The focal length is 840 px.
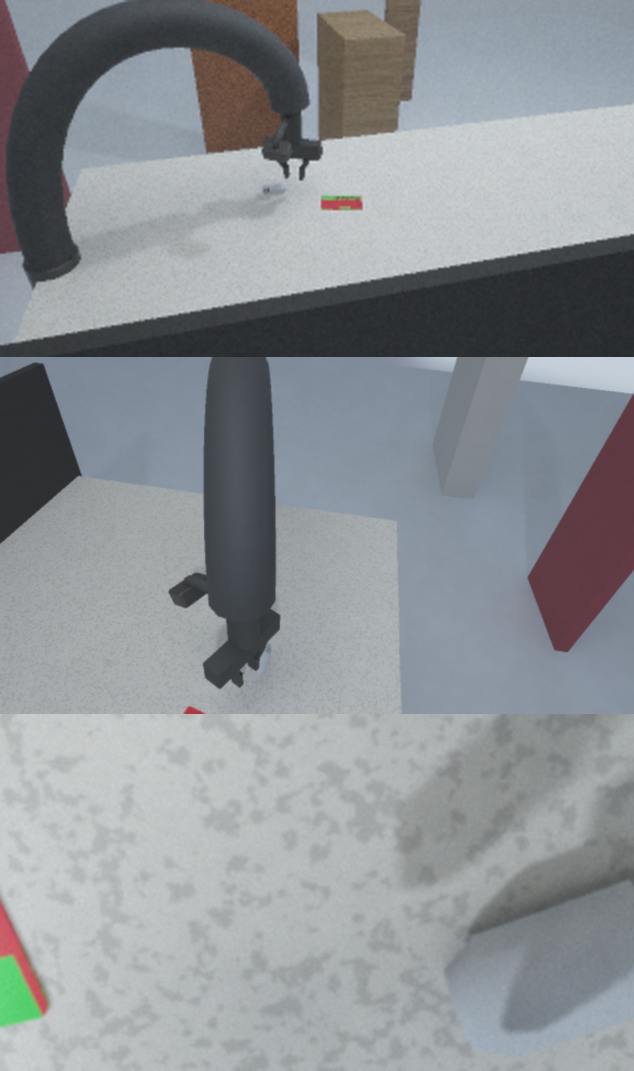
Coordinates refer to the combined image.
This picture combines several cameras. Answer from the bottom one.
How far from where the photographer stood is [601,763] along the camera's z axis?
14.4cm

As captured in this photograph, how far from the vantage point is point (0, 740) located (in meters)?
0.143

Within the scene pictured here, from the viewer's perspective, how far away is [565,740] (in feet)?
0.466

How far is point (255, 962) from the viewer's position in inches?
6.39

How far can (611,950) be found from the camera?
0.449 feet

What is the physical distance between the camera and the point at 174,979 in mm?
164

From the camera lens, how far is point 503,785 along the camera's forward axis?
0.146 m

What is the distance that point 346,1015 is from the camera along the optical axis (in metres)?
0.168

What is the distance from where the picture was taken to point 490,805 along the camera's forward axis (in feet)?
0.484
